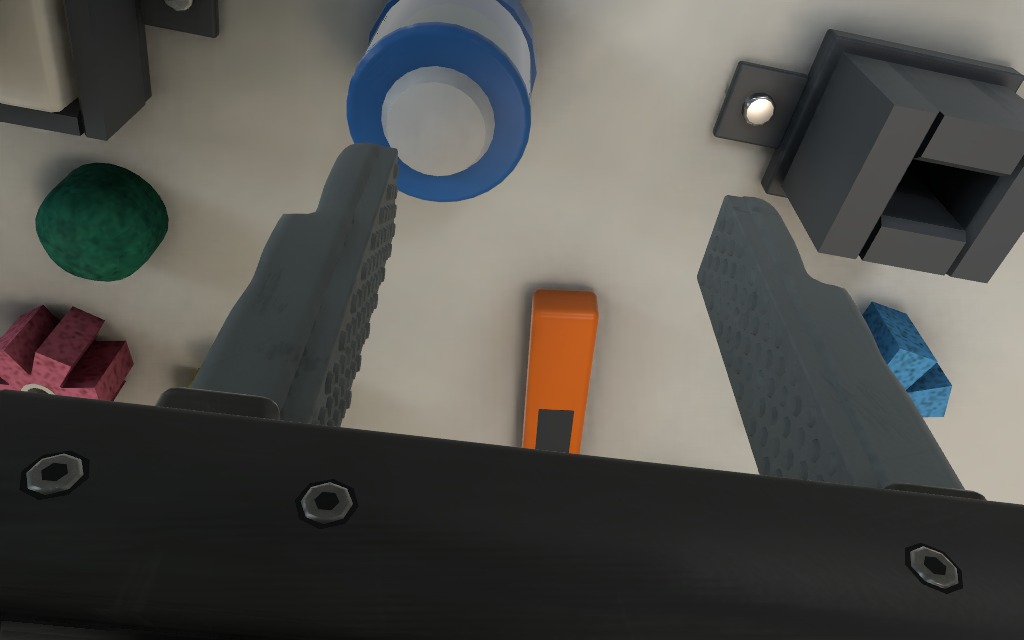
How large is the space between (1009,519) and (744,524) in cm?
2.6

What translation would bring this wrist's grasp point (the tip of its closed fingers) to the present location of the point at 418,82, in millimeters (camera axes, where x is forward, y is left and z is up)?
(26, 30, 35)

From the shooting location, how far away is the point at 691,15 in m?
0.22

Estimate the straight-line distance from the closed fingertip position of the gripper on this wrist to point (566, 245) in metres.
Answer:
0.12

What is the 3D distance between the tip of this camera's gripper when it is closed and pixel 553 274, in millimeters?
128

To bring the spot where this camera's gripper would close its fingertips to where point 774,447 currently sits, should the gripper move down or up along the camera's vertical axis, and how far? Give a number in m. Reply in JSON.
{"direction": "down", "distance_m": 0.039}

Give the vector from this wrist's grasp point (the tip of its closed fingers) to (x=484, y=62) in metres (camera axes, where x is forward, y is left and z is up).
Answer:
(0.027, 0.015, 0.040)

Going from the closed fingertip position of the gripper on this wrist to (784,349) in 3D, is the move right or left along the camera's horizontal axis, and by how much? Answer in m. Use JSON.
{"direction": "right", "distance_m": 0.032}

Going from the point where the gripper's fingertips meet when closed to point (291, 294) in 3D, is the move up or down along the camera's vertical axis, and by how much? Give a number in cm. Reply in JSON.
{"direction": "down", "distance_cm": 1.7}

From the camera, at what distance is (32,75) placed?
0.646ft

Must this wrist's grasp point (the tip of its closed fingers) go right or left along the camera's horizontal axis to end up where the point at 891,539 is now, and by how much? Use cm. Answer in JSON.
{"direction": "right", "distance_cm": 2.4}

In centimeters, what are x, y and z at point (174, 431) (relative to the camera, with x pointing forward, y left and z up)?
(6.3, 2.8, -0.9)

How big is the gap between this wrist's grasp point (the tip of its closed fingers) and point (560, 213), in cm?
11.4

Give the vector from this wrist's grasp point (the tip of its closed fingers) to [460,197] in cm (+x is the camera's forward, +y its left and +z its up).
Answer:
(4.9, 2.2, 1.1)

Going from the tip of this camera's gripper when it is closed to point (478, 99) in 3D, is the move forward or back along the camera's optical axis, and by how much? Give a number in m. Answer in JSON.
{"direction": "forward", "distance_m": 0.029}

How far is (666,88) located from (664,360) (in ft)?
0.37

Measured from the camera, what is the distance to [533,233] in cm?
26.9

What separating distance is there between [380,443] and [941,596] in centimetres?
4.8

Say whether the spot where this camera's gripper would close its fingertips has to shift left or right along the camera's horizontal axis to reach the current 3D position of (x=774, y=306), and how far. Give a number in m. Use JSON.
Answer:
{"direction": "right", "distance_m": 0.032}

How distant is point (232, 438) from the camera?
64mm
